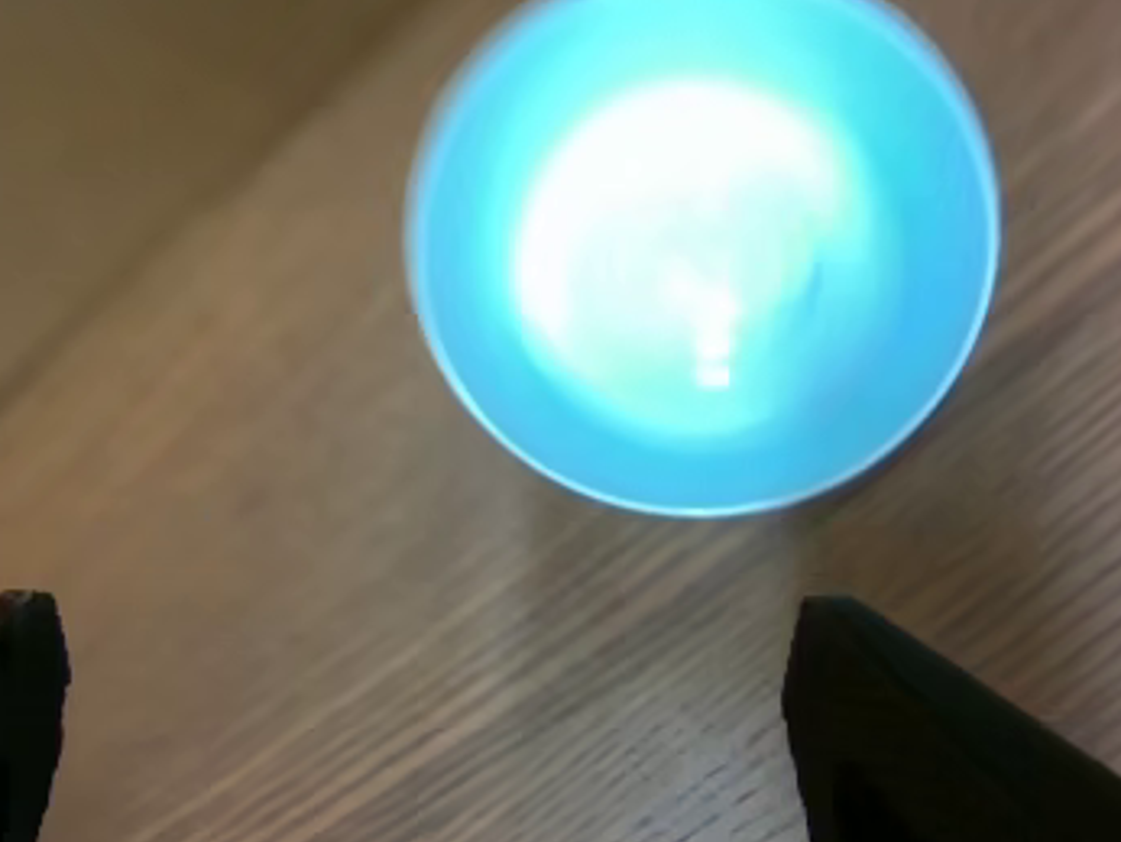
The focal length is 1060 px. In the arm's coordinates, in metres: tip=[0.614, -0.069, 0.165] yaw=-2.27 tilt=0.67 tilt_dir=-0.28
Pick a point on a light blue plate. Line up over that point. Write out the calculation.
Light blue plate: pixel (701, 215)
Where the gripper would land: (625, 530)
Gap right in the image ≈ 0.021 m
Gap up in the image ≈ 0.078 m
Image right, in the arm's axes = (cos(yaw), sin(yaw)) = (cos(-2.27), sin(-2.27)) = (-0.644, -0.765)
Image up, in the arm's axes = (-sin(yaw), cos(yaw)) = (0.765, -0.644)
Move = gap right × image right + gap up × image up = 0.021 × (-0.644, -0.765) + 0.078 × (0.765, -0.644) = (0.046, -0.066) m
Goal = tip + move = (0.614, -0.069) + (0.046, -0.066) = (0.660, -0.135) m
Length of the move = √(0.046² + (-0.066)²) = 0.080 m
Lined up already (within 0.02 m)? 0.080 ≥ 0.02, so no
